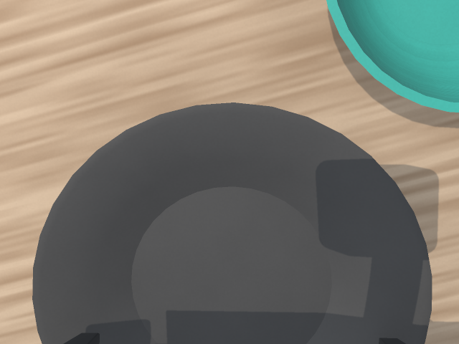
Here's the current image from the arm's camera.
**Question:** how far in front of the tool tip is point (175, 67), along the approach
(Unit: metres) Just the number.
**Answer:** 0.011

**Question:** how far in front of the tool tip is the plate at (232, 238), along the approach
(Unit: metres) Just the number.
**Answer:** 0.011

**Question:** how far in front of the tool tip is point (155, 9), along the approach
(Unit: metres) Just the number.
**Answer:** 0.010

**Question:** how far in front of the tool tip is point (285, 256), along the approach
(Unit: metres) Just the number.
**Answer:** 0.012

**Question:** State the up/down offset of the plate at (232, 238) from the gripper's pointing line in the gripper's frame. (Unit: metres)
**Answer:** up by 0.036

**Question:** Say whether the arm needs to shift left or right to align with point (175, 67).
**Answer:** left

